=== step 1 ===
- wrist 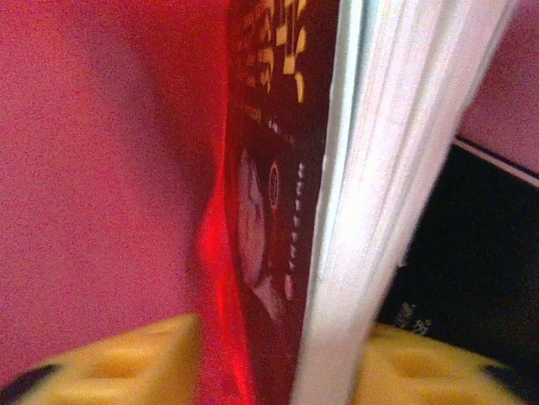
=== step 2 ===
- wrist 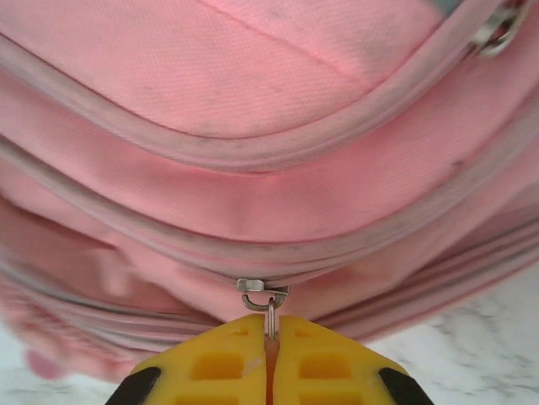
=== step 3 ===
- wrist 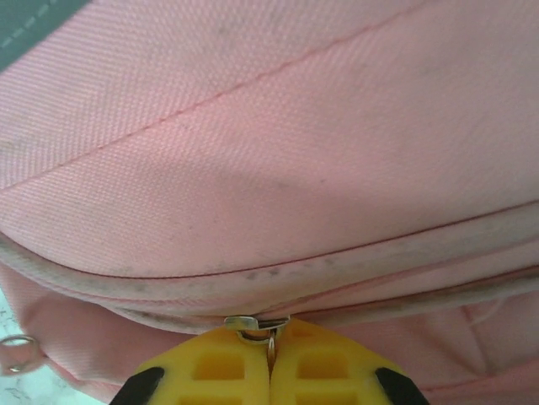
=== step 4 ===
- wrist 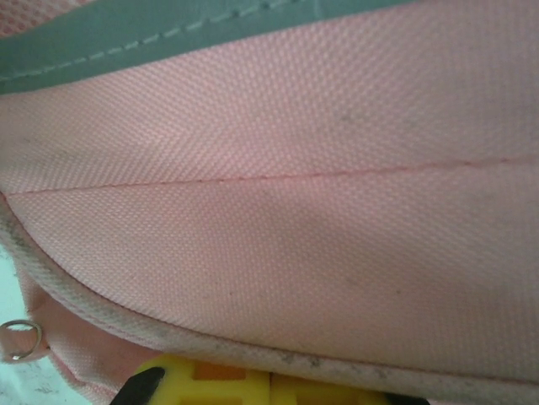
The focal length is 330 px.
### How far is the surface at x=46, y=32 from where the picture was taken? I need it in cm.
Roughly 6.8 cm.

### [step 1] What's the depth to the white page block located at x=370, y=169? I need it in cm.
I'd estimate 5.5 cm.

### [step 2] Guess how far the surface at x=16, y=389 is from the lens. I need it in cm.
Depth: 19.2 cm.

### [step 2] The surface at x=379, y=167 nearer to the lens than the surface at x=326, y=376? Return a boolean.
false

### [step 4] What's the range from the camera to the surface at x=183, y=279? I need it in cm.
About 6.8 cm from the camera.

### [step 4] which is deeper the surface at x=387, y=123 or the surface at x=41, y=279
My answer is the surface at x=41, y=279.

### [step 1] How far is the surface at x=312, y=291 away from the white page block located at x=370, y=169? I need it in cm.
About 2.6 cm, straight-line.

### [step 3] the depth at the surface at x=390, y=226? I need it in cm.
Around 7.1 cm.

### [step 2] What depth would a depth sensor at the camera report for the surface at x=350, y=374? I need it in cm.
Roughly 6.5 cm from the viewpoint.

